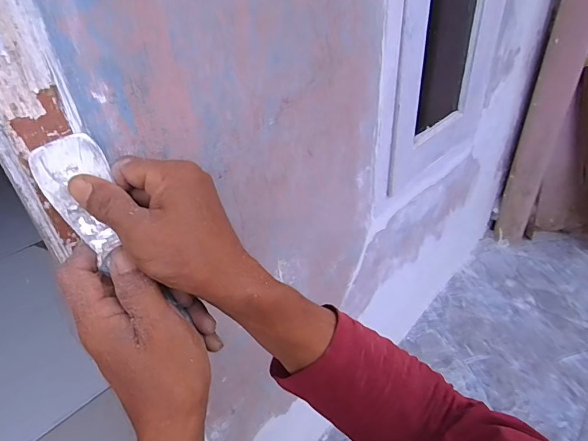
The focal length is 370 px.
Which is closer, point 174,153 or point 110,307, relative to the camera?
point 110,307

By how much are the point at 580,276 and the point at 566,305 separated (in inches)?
5.96

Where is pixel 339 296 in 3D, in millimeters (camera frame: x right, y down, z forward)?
(80, 136, 668)

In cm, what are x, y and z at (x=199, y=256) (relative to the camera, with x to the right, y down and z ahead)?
(-6.2, 2.4, 24.3)

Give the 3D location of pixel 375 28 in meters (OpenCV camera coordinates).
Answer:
(0.102, -0.243, 0.477)

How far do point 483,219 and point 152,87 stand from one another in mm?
1215

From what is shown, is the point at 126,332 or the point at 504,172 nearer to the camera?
the point at 126,332

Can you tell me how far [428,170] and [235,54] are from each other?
54.1 centimetres

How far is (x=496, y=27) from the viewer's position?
2.478ft

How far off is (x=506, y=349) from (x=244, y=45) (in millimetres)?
992

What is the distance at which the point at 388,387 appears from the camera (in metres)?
0.311

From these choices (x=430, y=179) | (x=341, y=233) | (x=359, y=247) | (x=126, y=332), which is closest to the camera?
(x=126, y=332)

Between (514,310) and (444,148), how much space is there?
581 millimetres

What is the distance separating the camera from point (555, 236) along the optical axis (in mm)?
1281

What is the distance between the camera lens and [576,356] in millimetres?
954

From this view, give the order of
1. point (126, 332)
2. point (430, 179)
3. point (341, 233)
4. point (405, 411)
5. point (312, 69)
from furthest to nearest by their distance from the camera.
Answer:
point (430, 179)
point (341, 233)
point (312, 69)
point (405, 411)
point (126, 332)

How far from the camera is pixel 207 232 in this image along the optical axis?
24.7 centimetres

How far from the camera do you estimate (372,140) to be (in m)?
0.571

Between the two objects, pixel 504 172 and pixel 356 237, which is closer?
pixel 356 237

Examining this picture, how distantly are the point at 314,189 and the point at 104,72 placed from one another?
0.980ft

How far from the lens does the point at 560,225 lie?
52.42 inches

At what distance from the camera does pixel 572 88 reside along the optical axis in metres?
1.026

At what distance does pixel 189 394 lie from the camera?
0.232m
